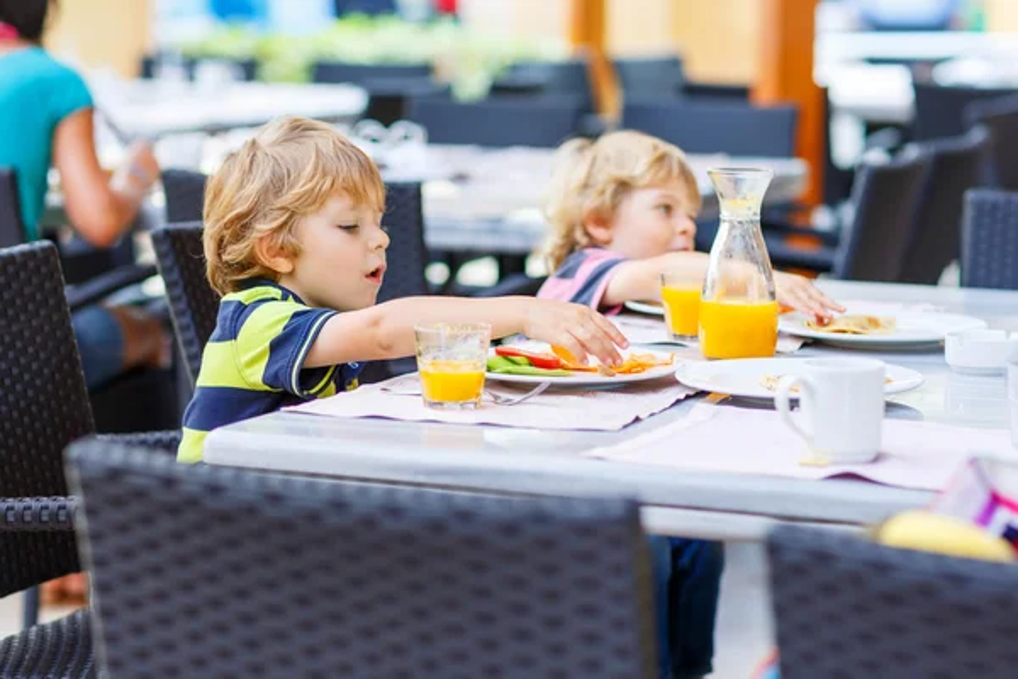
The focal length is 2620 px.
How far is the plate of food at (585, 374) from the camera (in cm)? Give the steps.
Edge pixels: (488, 361), (675, 371)
True size ~ 19.0 cm
Size in the image = sqrt((675 - 488)**2 + (371 - 361)**2) = 187 px
Depth = focal length * true size / size in the image = 2620 * 19.0 / 187 = 266.2 cm
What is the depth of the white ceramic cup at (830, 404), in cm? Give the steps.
Edge pixels: (775, 406), (884, 406)
True size ~ 8.8 cm
Size in the image = 884 - 775 = 109 px
Depth = focal length * true size / size in the image = 2620 * 8.8 / 109 = 211.5 cm
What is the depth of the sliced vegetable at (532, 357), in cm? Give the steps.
Edge pixels: (494, 352), (561, 363)
True size ~ 7.0 cm
Size in the image = sqrt((561 - 494)**2 + (363 - 352)**2) = 68 px
Depth = focal length * true size / size in the image = 2620 * 7.0 / 68 = 269.7 cm
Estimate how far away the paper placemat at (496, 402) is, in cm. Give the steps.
Edge pixels: (306, 402), (667, 408)
True size ~ 34.2 cm
Size in the image = sqrt((667 - 306)**2 + (408 - 402)**2) = 361 px
Depth = focal length * true size / size in the image = 2620 * 34.2 / 361 = 248.2 cm
